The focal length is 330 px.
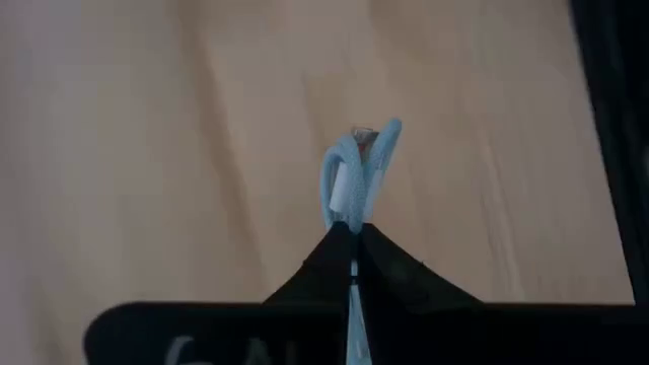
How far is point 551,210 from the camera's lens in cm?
18.4

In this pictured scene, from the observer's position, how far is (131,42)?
17.9cm

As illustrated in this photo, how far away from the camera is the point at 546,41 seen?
0.586 feet

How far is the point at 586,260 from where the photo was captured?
0.186 meters

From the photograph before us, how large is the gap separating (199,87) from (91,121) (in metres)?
0.063

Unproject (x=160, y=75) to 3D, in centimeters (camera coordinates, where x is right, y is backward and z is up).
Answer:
(-9.2, -18.0, 6.1)

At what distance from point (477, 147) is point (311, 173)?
0.306 ft

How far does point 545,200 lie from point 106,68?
256 mm

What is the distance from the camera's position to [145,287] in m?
0.184

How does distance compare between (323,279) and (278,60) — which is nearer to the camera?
(323,279)

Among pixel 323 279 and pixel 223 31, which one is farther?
pixel 223 31

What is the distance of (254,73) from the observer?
18.0 cm

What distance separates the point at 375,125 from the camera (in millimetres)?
181

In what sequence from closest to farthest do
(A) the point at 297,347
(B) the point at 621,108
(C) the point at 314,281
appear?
(A) the point at 297,347 → (C) the point at 314,281 → (B) the point at 621,108

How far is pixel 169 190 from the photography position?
182mm

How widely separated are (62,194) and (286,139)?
13.0cm

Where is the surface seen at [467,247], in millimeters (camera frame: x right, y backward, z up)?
(80, -185, -35)
